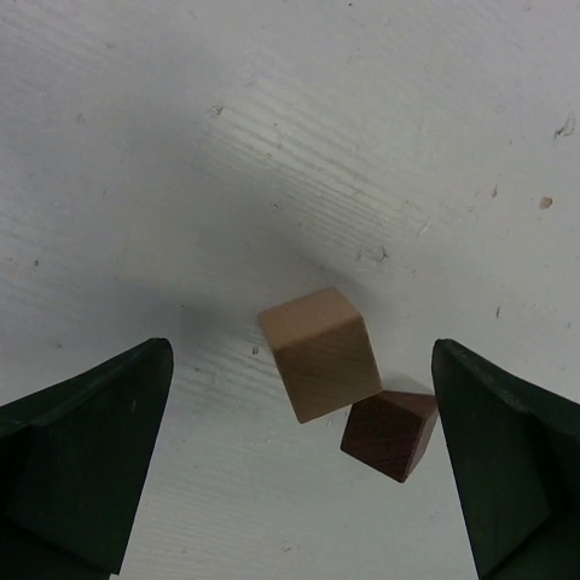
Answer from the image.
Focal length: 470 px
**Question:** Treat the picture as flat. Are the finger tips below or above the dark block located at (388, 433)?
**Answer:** above

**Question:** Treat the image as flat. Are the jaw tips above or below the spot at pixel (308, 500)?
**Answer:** above

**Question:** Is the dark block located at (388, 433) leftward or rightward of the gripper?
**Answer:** right

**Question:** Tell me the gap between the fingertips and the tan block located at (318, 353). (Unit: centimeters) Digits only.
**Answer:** 0.9

